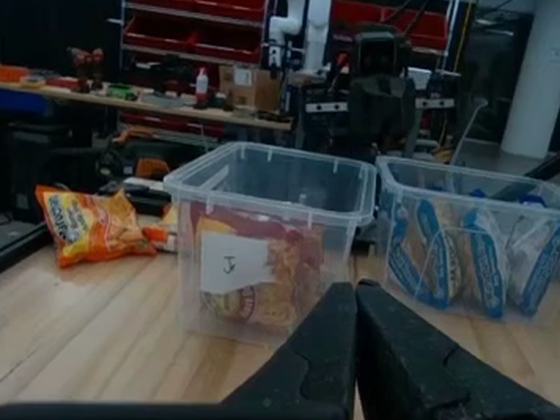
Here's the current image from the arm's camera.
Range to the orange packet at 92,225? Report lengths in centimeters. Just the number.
64.6

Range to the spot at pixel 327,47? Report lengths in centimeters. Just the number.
280.2

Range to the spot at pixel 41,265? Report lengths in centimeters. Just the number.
60.9

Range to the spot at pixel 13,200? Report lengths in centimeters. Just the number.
301.3

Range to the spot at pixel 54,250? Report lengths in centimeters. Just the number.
65.1

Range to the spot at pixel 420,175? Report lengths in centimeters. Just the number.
69.5

